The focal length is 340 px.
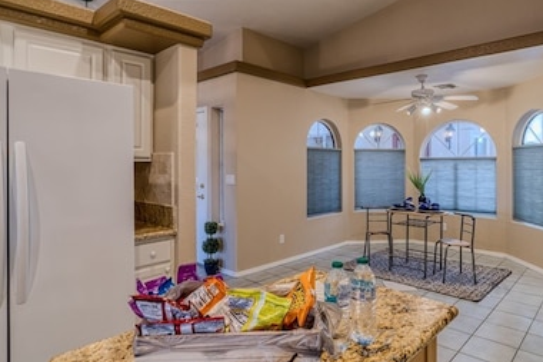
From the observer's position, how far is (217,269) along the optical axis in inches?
164

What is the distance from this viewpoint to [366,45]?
4.28 meters

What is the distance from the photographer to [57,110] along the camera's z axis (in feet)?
5.78

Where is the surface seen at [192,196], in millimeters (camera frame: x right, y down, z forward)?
(-521, 98, 2504)

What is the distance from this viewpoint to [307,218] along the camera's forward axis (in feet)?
16.7

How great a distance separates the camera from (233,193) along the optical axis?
14.2 feet

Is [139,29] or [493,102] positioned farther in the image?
[493,102]

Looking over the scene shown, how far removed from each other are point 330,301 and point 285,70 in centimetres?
415

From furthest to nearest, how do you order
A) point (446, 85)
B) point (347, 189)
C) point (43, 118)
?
point (347, 189), point (446, 85), point (43, 118)

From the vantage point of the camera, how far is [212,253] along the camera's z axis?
14.2 ft

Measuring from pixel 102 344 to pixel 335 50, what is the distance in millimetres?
4428

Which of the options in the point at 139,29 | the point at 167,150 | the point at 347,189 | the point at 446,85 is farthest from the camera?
the point at 347,189

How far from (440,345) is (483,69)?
2.99 m

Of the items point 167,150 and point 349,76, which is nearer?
point 167,150

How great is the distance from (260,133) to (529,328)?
11.2 ft

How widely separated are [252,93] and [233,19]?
88cm

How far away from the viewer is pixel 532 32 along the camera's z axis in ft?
9.58

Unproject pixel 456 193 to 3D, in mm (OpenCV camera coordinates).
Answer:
(3002, 200, 5153)

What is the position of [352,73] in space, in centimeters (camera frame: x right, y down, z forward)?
(108, -140, 428)

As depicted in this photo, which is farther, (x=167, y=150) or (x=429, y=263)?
(x=429, y=263)

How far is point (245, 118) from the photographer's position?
4.28 metres

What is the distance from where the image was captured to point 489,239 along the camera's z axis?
4695 millimetres

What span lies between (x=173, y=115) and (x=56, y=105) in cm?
76
